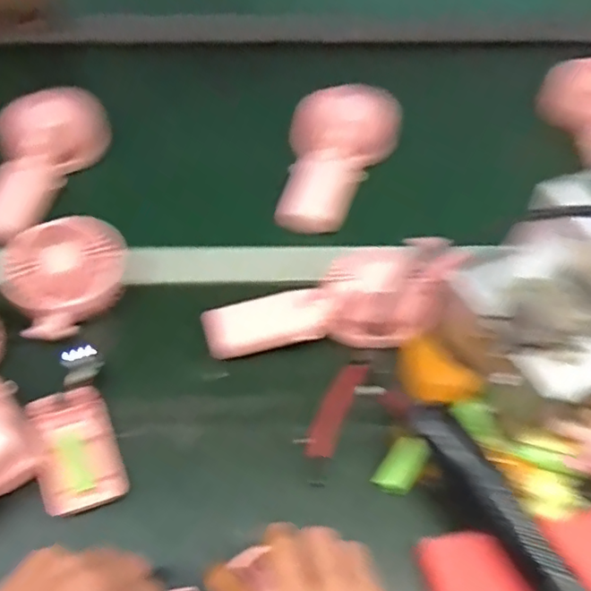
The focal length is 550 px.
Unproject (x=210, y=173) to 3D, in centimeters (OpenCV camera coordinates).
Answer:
(-10.5, -14.2, 68.5)

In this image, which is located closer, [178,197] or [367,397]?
[367,397]

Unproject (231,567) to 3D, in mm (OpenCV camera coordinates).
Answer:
(-42, 176, 334)

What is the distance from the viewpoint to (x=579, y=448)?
1.425ft

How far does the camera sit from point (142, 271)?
1.580 feet

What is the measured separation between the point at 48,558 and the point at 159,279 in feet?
0.86

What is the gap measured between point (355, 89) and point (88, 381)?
40.5cm

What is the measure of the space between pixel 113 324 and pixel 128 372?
45mm

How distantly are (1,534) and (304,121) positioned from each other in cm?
47.5

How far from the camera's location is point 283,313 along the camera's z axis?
0.47m

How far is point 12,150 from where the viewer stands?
562 millimetres

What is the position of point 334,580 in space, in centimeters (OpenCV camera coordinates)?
(2.1, 15.8, 28.9)

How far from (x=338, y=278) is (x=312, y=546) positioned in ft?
0.76

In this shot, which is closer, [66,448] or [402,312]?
[66,448]

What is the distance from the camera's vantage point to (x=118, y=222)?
1.966ft

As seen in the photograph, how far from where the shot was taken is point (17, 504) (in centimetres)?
37.5

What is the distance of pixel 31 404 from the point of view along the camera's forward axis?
16.04 inches

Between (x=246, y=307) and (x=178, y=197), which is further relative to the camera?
(x=178, y=197)

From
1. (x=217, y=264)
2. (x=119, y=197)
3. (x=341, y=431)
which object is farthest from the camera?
(x=119, y=197)

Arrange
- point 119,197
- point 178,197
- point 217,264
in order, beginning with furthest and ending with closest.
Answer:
1. point 178,197
2. point 119,197
3. point 217,264

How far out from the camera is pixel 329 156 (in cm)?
58.8

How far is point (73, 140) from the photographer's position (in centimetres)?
57.9

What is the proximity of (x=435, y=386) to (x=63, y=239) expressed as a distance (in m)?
0.33
